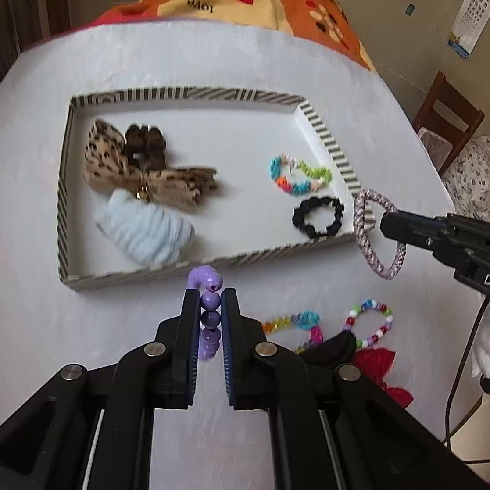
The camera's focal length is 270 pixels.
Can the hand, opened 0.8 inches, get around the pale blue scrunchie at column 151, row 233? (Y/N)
N

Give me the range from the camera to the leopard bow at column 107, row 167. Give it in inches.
About 9 inches from the camera.

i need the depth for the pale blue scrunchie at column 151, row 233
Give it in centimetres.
The pale blue scrunchie at column 151, row 233 sits about 21 centimetres away.

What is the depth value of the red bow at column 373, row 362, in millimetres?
Roughly 219 millimetres.

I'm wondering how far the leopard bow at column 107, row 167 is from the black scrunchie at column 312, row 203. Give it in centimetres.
Roughly 22 centimetres in a straight line.

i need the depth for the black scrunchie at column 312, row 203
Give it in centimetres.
Looks like 29 centimetres.

